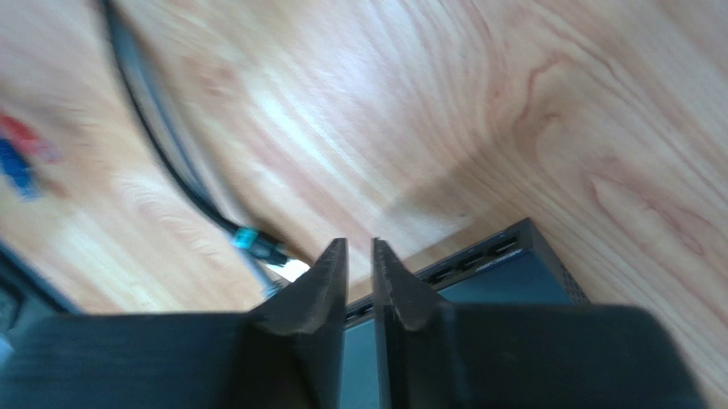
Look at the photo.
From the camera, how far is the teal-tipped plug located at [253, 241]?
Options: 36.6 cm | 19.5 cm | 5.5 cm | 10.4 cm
19.5 cm

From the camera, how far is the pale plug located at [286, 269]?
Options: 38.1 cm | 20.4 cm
20.4 cm

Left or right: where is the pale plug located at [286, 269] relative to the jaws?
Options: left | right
left

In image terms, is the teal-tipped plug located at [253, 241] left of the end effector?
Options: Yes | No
Yes

